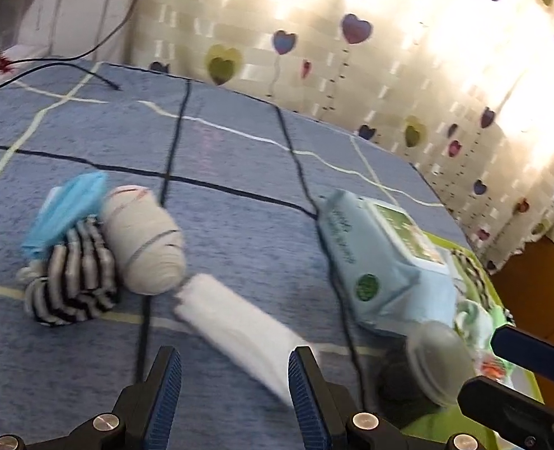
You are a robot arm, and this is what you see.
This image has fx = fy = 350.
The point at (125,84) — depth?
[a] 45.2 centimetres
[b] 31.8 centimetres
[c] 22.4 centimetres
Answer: [a]
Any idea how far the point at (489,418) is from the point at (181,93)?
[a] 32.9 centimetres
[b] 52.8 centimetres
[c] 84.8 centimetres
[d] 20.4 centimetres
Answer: [b]
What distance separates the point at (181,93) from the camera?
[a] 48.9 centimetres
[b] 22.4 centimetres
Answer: [a]
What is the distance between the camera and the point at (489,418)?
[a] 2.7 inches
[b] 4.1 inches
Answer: [b]
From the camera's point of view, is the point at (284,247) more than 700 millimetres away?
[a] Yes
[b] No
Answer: [b]
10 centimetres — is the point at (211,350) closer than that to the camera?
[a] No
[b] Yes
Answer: [a]
